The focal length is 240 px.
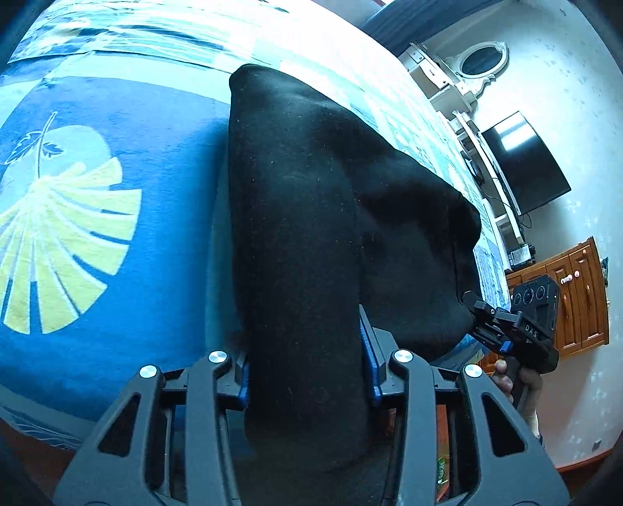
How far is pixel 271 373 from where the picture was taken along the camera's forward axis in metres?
0.081

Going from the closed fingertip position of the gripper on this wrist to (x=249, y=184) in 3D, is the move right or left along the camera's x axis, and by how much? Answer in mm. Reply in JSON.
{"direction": "left", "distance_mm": 27}

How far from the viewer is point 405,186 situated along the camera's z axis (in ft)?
0.600

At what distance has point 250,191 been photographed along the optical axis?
0.323 ft

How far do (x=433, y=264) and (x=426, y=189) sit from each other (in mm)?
69

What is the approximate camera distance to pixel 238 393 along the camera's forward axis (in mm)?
65

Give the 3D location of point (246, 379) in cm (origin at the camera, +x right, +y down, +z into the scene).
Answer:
(-2.3, 4.5, 7.4)

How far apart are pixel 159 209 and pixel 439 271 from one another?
231mm

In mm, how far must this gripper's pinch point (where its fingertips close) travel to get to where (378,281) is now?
57

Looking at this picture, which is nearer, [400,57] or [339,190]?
[339,190]

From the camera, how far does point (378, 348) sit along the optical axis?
86 mm

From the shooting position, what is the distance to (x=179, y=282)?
0.111 m

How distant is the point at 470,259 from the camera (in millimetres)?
249

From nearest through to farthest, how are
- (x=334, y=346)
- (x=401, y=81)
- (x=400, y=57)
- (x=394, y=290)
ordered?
1. (x=334, y=346)
2. (x=394, y=290)
3. (x=401, y=81)
4. (x=400, y=57)

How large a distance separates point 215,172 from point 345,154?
8.8cm

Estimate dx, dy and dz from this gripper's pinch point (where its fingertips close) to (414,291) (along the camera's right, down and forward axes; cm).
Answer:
(8.3, -0.3, 4.8)

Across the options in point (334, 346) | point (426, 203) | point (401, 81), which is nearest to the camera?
point (334, 346)

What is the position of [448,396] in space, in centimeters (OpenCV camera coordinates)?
(4.6, 4.9, 6.1)

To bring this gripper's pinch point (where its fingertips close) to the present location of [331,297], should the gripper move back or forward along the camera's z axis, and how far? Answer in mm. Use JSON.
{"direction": "back", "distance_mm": 38}

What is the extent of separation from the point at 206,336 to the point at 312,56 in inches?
18.03

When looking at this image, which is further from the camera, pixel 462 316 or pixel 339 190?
pixel 462 316

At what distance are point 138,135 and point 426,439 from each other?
0.205 metres

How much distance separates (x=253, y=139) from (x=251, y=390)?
11.2 centimetres

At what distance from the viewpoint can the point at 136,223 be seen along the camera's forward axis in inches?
4.12

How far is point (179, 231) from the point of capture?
4.68 inches

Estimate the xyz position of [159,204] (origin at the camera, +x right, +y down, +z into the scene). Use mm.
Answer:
(-87, -27, 116)

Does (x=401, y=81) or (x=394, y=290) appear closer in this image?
(x=394, y=290)
